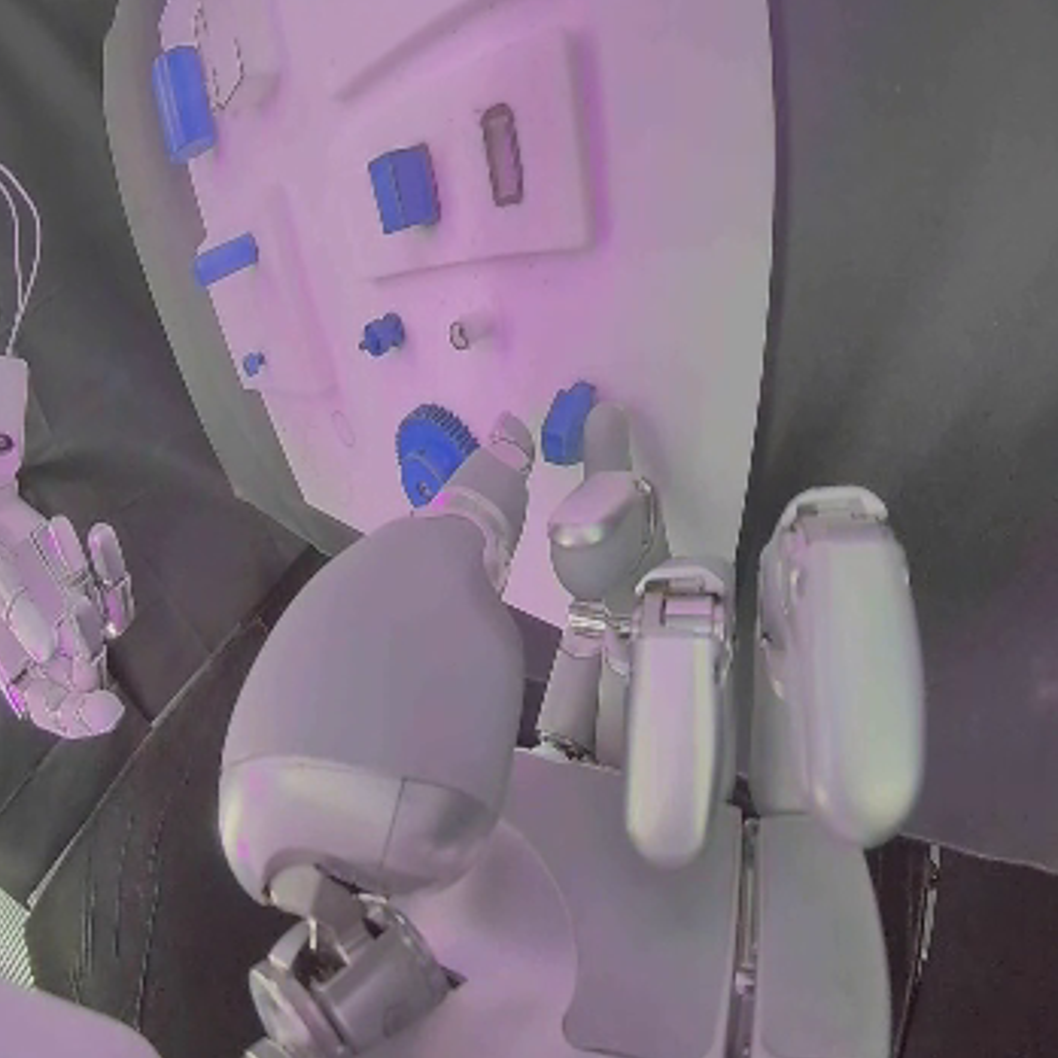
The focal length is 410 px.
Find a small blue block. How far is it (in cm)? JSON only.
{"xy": [402, 180], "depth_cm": 11.6}
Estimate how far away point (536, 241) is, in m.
0.119
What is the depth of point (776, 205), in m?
0.088
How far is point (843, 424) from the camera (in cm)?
10.5
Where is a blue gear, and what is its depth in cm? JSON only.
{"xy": [433, 442], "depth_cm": 19.1}
